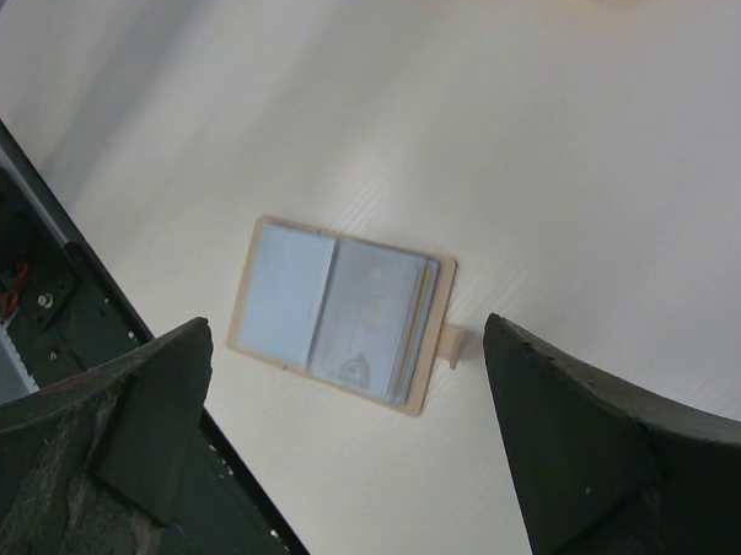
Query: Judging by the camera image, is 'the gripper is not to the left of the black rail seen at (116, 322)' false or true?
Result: True
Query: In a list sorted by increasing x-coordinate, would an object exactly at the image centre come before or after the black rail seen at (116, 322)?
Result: After
